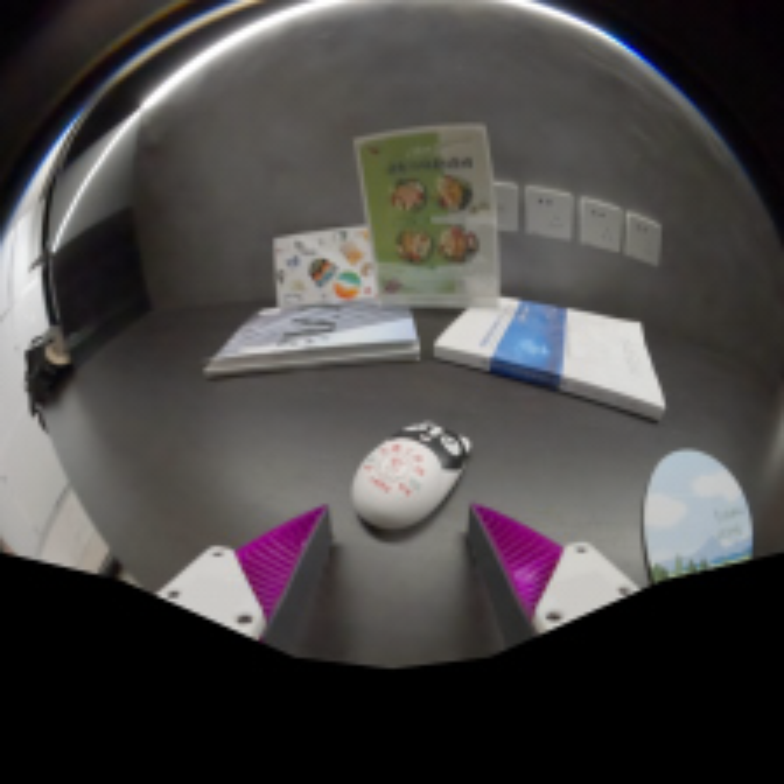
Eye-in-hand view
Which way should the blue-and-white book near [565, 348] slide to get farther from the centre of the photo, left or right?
right
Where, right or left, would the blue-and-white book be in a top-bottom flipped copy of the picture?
right
